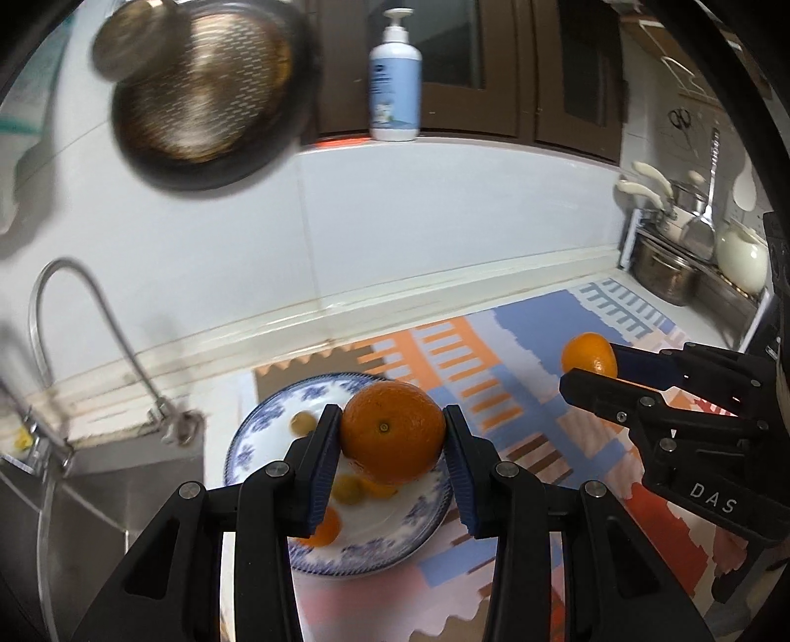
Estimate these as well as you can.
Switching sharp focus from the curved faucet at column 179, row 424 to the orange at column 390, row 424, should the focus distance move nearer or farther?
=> nearer
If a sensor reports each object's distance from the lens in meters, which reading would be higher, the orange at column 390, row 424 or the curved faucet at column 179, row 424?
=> the curved faucet
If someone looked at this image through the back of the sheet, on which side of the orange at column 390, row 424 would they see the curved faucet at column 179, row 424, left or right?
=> right
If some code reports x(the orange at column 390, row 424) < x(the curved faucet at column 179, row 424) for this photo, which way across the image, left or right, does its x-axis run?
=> left
